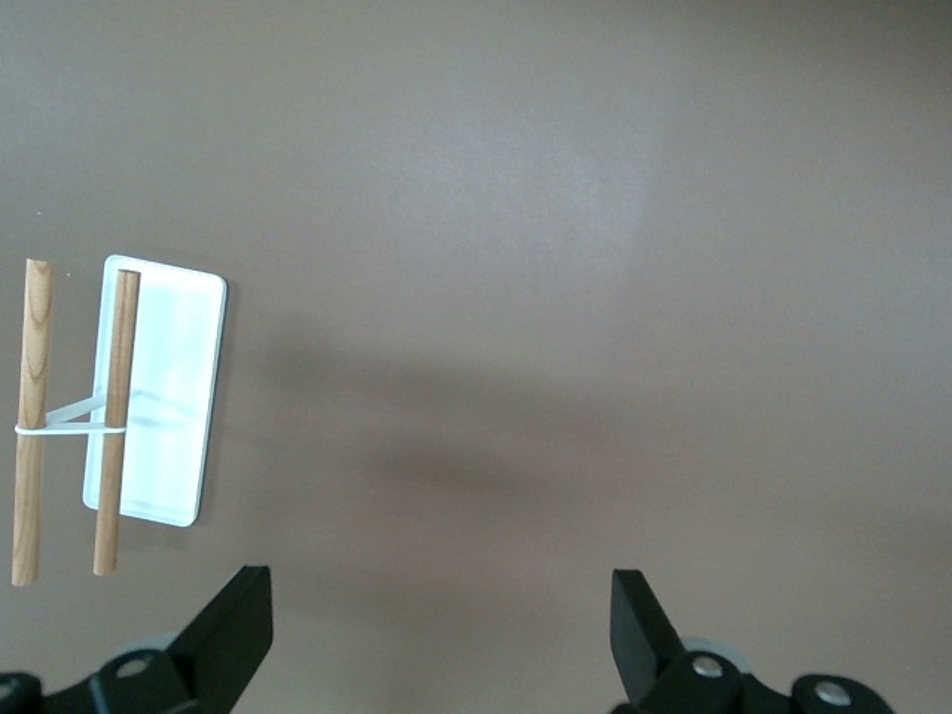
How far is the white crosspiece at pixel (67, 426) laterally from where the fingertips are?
285 mm left to line up with the white crosspiece at pixel (67, 426).
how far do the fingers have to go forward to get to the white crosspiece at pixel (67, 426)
About 244 mm along the axis.
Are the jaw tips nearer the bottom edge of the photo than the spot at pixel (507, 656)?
No.
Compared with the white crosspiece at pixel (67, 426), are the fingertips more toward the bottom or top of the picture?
The fingertips are closer to the bottom edge than the white crosspiece at pixel (67, 426).
